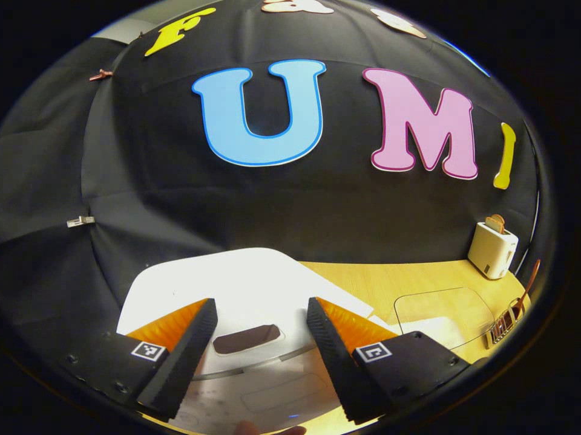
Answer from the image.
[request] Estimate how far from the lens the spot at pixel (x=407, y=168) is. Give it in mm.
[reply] ~402 mm
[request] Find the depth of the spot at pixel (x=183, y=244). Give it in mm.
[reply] ~597 mm
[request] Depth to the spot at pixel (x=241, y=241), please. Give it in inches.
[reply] ~22.4 in
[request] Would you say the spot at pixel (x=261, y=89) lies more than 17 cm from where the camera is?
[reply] yes
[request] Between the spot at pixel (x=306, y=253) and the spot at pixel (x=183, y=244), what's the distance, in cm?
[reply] ~42.1 cm
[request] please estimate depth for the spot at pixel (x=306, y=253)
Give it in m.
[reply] ~0.564 m
